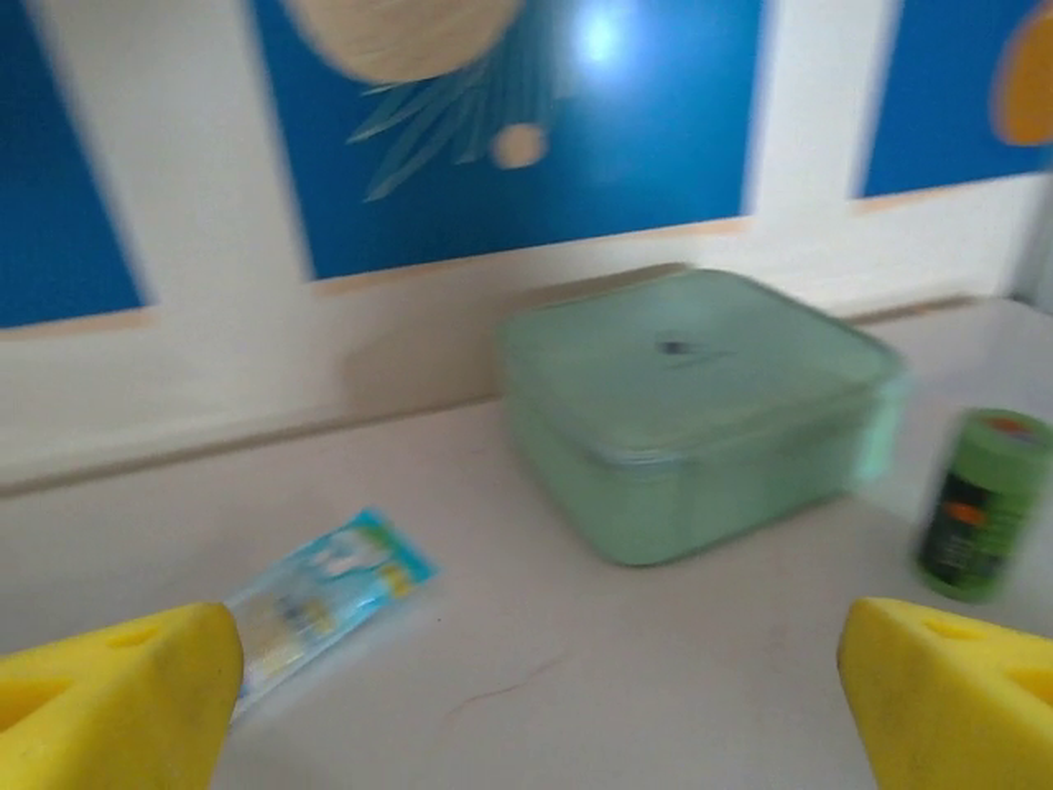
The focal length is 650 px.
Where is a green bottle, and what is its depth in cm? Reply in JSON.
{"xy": [989, 497], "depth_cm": 34.5}
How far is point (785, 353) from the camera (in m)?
0.470
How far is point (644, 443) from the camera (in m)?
0.384
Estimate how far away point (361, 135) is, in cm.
49.9
